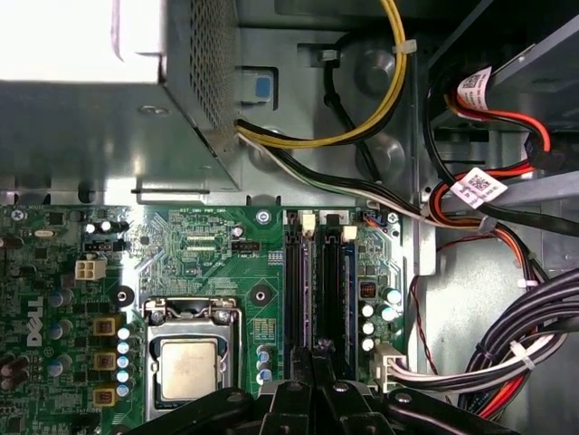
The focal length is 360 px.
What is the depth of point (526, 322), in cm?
15.1
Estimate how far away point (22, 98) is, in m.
0.065
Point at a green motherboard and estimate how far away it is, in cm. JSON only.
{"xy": [119, 294], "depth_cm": 19.4}
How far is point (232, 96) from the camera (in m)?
0.163
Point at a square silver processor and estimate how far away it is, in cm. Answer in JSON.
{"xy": [190, 360], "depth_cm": 19.0}
